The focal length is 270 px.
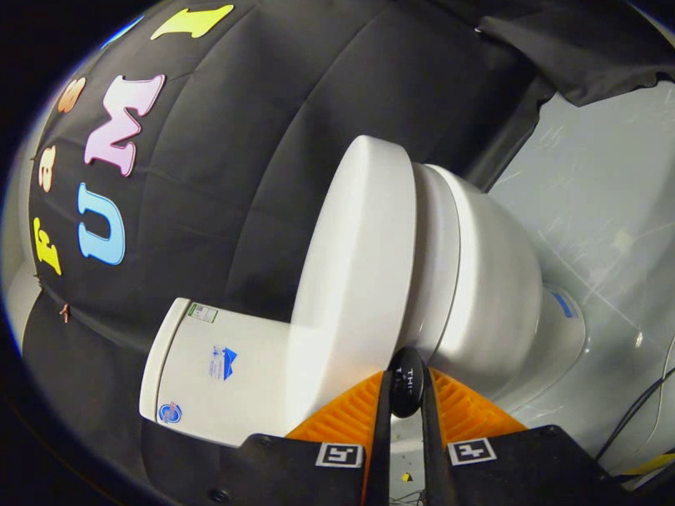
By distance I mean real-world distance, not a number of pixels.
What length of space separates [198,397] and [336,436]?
420 millimetres

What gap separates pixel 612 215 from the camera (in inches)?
13.20

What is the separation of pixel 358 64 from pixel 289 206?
46.3 centimetres

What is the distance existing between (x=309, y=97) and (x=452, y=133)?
389 mm

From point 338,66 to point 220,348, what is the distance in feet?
2.441

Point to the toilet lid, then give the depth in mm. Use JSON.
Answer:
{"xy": [356, 284], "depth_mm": 146}

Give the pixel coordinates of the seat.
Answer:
[435,259]

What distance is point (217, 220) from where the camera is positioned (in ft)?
2.378

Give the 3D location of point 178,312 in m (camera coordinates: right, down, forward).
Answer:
(-0.341, 0.133, 0.489)

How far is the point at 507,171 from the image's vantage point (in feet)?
2.217

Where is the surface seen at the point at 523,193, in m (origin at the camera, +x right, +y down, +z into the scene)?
(0.484, -0.192, 0.590)

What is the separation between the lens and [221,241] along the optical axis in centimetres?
76.0

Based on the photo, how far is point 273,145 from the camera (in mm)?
628

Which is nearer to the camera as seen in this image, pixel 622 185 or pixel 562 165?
pixel 622 185

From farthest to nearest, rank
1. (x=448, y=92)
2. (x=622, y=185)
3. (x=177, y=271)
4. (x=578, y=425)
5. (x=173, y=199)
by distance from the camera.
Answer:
(x=177, y=271) → (x=173, y=199) → (x=448, y=92) → (x=622, y=185) → (x=578, y=425)

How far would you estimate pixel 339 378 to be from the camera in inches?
5.92

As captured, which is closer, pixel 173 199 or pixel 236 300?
pixel 173 199

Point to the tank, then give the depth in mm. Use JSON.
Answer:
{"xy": [219, 367], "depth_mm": 419}

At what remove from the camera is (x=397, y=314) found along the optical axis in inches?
5.53

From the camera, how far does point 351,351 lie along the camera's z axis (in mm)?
146
